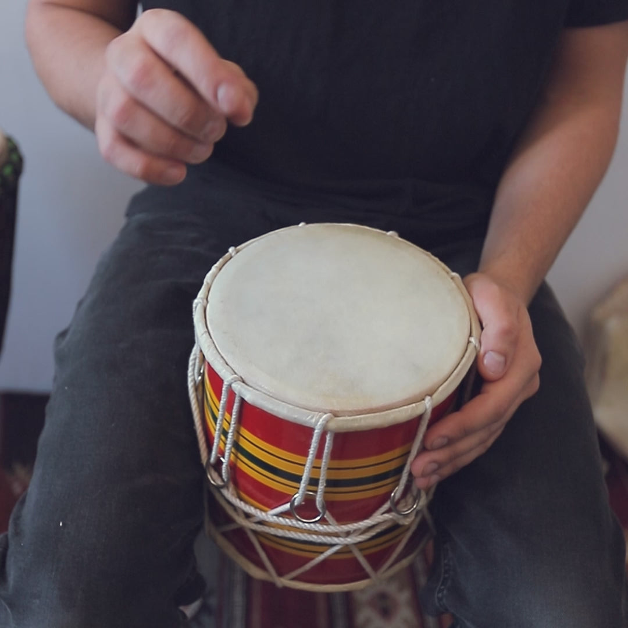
Question: How far away does the rim of drum head sit from the point where this was shot? Answer in millimeters.
Answer: 655

Question: If I'm looking through this camera, how far away is the dholak drum at 324,399? Answer in millimeters.
Answer: 657

Question: Compute the norm of the vector from the metal tuning ring at 300,518 to the drum shell at 282,477. Answer in millimeters.
Answer: 39

Question: Distance of the drum shell from the lens? Answer in millimeters.
Answer: 702

Question: Guess how far the metal tuning ring at 300,518 is from the lens. Answer in millimeters.
Answer: 719

Question: how far away is point 552,154 from the camera in this shot
Answer in millimeters.
Answer: 866

Question: Compute the depth of point 395,154 in camera coordinates. Answer in millimeters.
Answer: 848

